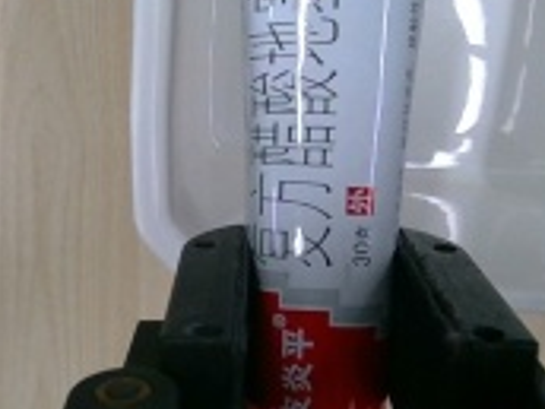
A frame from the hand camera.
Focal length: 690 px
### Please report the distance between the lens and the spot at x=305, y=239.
Looking through the camera, the spot at x=305, y=239 is about 3.5 in away.

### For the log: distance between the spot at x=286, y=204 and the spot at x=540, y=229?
From the spot at x=286, y=204 to the spot at x=540, y=229 it is 8.9 in.

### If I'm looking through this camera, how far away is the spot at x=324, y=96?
The distance from the camera to the spot at x=324, y=96 is 3.3 in.

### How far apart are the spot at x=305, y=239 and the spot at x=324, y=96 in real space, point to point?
As the crow flies, the spot at x=305, y=239 to the spot at x=324, y=96 is 0.7 in.

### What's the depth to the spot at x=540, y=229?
The depth of the spot at x=540, y=229 is 11.3 in.

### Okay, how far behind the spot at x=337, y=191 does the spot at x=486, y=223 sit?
How much farther the spot at x=486, y=223 is than the spot at x=337, y=191 from the camera: 7.7 in.

